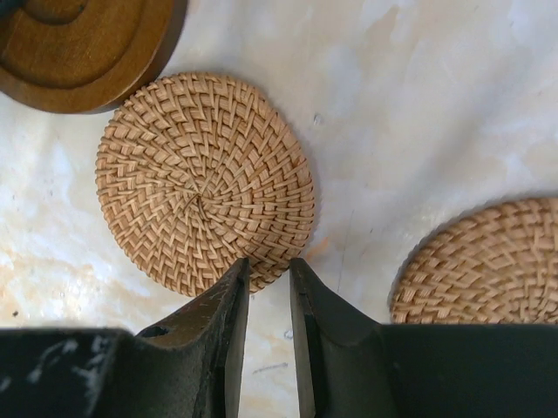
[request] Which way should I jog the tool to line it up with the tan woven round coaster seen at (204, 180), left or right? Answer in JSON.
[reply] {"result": "left"}
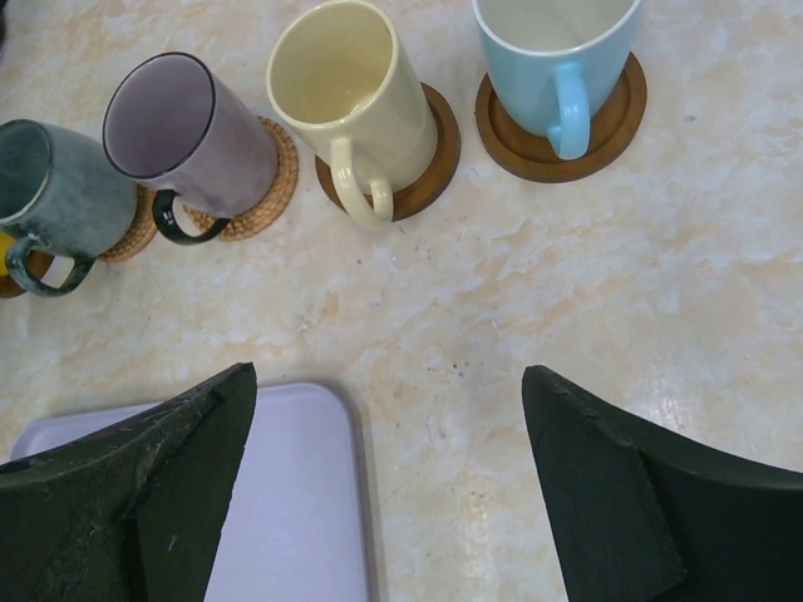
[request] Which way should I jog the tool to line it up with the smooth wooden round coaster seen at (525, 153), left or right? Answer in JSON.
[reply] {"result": "right"}
